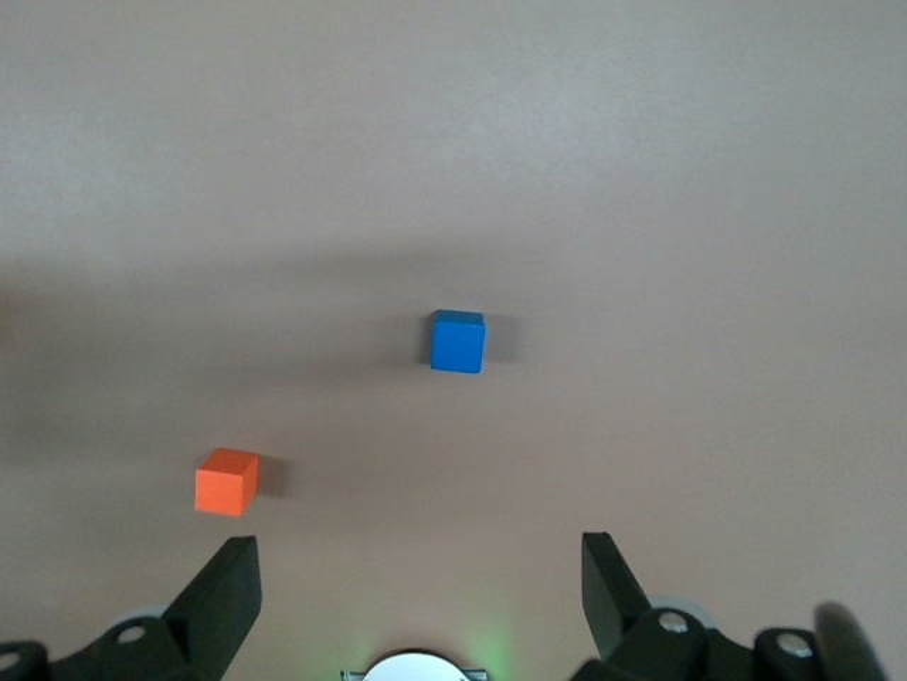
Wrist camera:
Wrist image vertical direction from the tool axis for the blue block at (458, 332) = Up
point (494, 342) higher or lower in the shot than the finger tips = Higher
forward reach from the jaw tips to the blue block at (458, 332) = 37 centimeters
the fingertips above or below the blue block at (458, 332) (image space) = Below
